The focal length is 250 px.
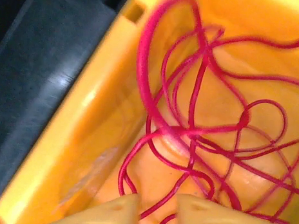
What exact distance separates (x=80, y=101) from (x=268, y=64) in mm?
91

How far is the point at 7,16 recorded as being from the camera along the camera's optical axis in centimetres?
17.6

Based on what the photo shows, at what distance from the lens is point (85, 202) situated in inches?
5.79

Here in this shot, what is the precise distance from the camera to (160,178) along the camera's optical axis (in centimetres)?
15.2

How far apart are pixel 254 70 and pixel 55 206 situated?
0.399ft

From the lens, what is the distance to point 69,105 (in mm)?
85

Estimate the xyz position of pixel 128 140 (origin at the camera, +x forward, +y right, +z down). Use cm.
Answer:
(14.4, -1.2, 1.6)

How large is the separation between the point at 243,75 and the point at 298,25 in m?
0.061

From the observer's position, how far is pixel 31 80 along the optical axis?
0.584 feet

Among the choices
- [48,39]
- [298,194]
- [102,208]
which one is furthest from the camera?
[48,39]

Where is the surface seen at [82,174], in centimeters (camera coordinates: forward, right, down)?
(11.6, -3.0, 2.8)

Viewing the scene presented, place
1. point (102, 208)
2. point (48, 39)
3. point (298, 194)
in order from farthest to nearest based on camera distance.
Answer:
point (48, 39) > point (298, 194) > point (102, 208)

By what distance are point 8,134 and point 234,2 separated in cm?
16.8

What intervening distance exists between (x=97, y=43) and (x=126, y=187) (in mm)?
97

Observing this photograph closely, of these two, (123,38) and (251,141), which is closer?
(123,38)

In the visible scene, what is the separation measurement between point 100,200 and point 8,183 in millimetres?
76

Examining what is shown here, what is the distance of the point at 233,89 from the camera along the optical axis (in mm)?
143

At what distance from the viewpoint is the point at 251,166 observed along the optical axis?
141 millimetres

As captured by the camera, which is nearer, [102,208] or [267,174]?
[102,208]

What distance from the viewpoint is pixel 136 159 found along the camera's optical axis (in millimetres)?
152

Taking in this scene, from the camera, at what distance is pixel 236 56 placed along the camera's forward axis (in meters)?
0.140

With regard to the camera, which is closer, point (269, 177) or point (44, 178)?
point (44, 178)

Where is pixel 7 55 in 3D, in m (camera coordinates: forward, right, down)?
(0.184, -0.102, -0.041)
